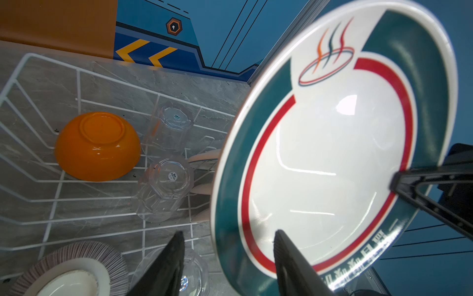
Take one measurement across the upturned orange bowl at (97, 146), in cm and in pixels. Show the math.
Real size ≈ 10.1 cm
Edges: (94, 112), (99, 181)
Apparent size = sqrt((99 - 94)^2 + (181 - 112)^2) = 69 px
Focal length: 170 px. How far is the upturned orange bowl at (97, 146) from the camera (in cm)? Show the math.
Depth = focal length * real size / apparent size = 170 * 10.1 / 69 = 24.9 cm
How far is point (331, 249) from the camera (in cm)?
14.2
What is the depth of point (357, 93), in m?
0.096
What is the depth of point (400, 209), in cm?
14.9
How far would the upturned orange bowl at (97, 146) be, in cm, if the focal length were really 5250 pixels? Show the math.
Depth = focal length * real size / apparent size = 5250 * 10.1 / 69 = 768.5 cm
